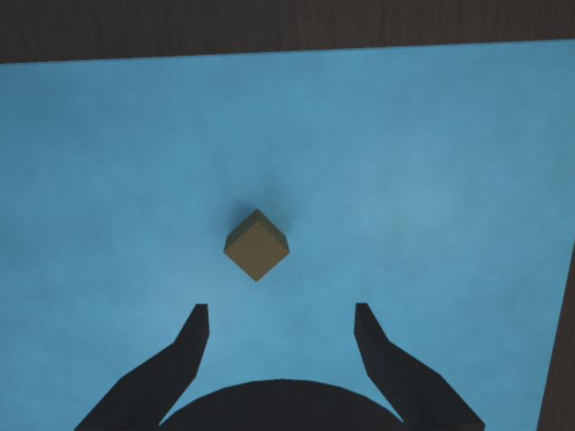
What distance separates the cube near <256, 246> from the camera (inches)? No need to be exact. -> 12 in
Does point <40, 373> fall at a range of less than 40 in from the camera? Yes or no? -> Yes
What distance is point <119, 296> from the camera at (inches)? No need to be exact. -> 14 in
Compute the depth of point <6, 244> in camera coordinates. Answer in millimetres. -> 333 mm
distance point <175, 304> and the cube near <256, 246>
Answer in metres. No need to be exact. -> 0.12 m
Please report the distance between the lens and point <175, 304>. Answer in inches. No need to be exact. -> 14 in
